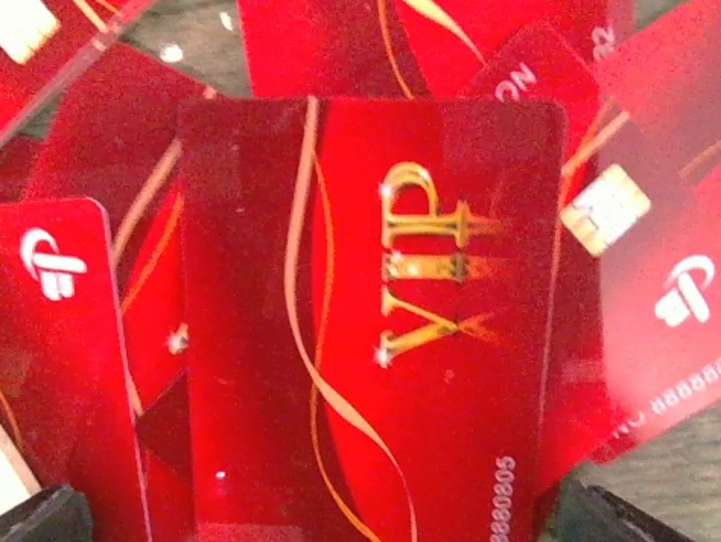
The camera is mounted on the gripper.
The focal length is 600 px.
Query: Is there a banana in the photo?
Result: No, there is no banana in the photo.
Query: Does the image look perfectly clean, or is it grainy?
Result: The image looks grainy and slightly soft.
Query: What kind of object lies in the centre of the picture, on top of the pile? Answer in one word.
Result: Card
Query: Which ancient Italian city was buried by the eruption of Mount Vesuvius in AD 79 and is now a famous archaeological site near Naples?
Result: The city was Pompeii.
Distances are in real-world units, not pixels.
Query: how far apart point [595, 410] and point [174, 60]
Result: I get 82 millimetres.
